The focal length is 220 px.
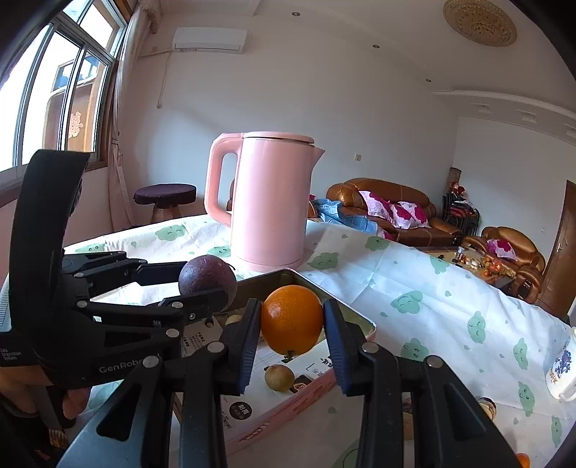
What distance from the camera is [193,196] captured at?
1812 millimetres

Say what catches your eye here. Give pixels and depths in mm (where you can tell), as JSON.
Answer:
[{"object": "tin", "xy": [355, 319]}, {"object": "small yellowish fruit", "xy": [279, 377], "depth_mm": 165}, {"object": "purple fruit", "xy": [208, 277], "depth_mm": 159}, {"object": "orange", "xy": [292, 320], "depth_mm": 106}]

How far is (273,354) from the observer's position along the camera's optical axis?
21.4 centimetres

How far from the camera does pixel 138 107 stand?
1.580 m

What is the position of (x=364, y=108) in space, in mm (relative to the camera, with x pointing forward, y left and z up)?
(2438, -998, 1886)

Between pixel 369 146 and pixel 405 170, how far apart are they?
84.0 centimetres

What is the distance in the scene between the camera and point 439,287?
32.8 centimetres

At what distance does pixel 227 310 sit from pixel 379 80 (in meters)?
3.493

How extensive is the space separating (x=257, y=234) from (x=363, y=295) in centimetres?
19.8

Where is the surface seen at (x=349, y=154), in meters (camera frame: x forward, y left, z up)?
(2.647, -0.764, 1.218)

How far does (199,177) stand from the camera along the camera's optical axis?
2.169 meters

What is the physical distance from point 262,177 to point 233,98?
2.277 meters

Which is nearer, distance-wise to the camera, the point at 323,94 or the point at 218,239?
the point at 218,239

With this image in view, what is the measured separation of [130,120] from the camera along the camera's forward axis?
5.252ft

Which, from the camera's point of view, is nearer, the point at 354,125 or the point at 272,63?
the point at 272,63

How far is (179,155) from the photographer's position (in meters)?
1.991

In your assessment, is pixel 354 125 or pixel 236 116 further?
pixel 354 125

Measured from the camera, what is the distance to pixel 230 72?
5.851ft
